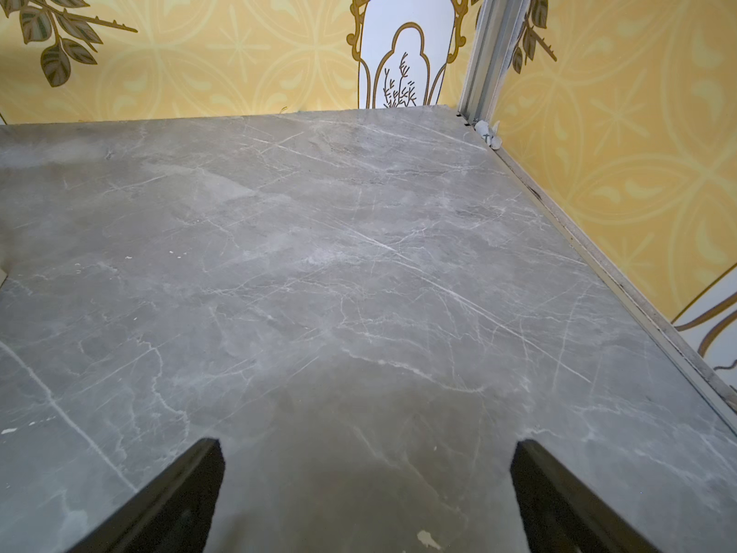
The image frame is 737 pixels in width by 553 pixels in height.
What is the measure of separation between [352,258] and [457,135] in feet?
0.830

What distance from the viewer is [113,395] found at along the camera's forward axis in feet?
0.535

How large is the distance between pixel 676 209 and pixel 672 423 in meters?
0.171

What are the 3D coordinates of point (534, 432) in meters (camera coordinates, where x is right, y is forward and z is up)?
(0.090, 0.171, -0.079)

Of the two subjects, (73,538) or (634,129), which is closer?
(73,538)

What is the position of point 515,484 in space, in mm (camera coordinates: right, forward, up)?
(45, 96, -59)

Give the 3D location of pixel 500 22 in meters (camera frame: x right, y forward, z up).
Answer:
(0.171, 0.413, 0.309)

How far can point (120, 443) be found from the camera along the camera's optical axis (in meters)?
0.150

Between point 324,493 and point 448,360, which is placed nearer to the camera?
point 324,493

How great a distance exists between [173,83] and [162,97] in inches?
0.91

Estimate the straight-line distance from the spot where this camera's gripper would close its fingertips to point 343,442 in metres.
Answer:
0.071

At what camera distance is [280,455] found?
15.2cm

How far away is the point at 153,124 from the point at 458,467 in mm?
444

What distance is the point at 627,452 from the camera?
169 millimetres

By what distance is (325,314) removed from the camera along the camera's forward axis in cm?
20.8

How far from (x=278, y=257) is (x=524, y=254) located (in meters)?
0.202

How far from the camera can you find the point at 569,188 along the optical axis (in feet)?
1.161

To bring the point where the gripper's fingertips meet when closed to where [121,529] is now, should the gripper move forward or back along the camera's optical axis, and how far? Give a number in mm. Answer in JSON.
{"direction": "back", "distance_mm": 35}

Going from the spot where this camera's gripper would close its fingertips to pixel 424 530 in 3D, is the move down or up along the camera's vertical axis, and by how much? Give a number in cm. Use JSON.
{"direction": "down", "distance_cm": 5.5}

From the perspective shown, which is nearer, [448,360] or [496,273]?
[448,360]

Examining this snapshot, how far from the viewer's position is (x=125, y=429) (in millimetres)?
153

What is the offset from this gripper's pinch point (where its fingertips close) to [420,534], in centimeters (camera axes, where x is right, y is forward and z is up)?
(2.5, 4.3, -5.6)

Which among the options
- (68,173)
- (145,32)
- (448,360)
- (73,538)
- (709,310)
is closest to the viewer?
(73,538)

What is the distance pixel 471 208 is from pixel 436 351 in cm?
15.8

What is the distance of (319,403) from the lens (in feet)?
0.558

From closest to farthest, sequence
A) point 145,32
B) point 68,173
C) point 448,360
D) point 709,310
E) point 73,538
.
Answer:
point 73,538 → point 448,360 → point 709,310 → point 68,173 → point 145,32

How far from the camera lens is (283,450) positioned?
15.4 centimetres
